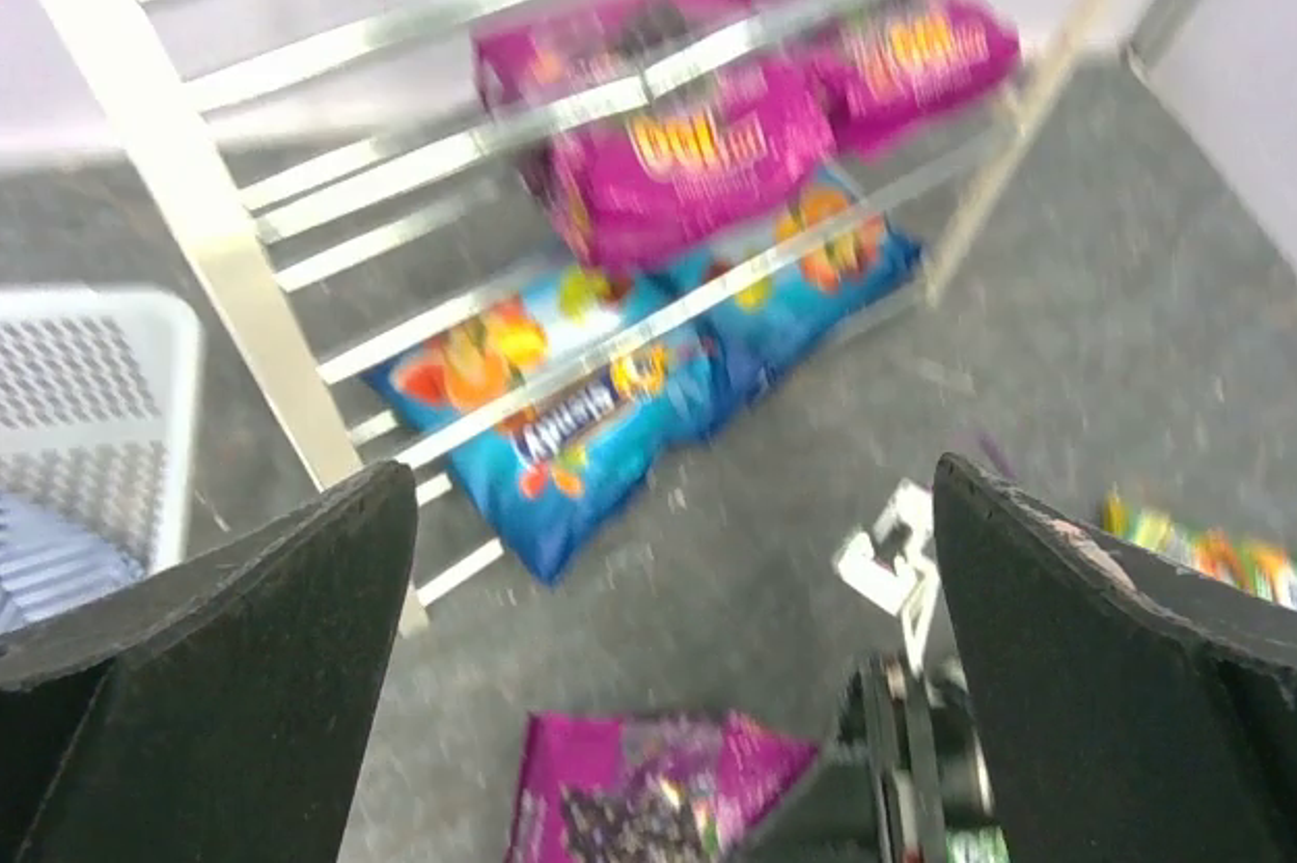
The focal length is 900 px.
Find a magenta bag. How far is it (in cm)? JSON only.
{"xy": [922, 52], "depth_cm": 47.5}
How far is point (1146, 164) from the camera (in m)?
0.825
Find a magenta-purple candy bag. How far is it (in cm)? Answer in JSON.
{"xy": [615, 799], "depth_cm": 42.0}
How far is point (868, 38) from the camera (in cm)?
47.4
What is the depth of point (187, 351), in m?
0.492
